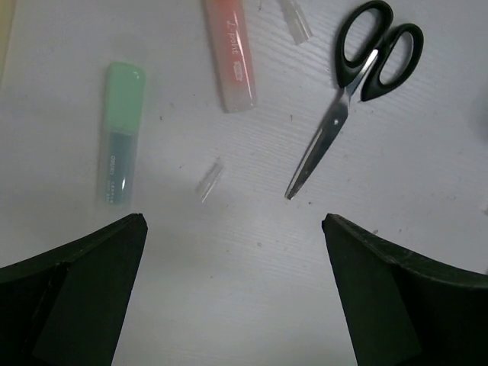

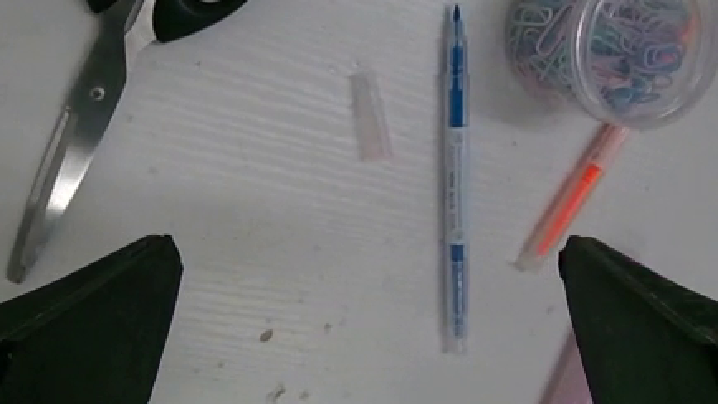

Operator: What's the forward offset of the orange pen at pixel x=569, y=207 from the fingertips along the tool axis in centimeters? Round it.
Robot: ~9 cm
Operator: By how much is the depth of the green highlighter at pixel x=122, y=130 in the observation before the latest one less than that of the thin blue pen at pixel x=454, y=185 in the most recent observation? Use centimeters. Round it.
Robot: 6 cm
